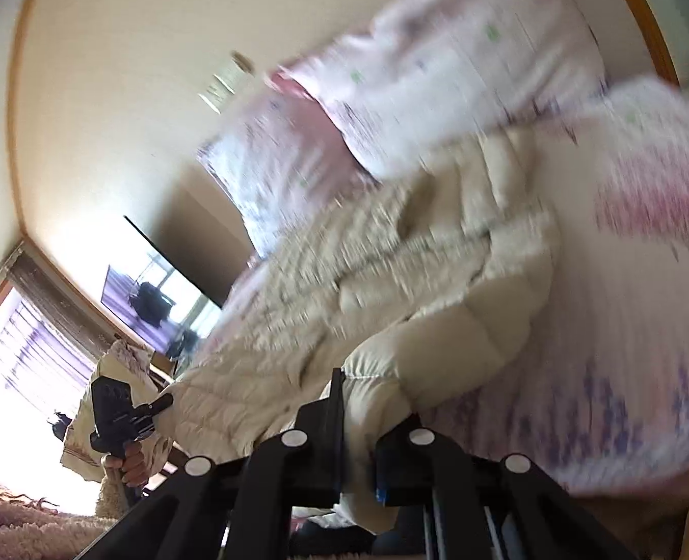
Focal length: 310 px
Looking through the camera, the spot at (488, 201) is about 300 mm away.
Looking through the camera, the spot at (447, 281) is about 285 mm away.
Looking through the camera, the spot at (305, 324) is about 398 mm away.
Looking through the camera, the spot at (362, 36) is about 395 mm away.
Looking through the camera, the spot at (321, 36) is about 532 mm away.
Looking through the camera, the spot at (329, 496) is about 64 mm away.
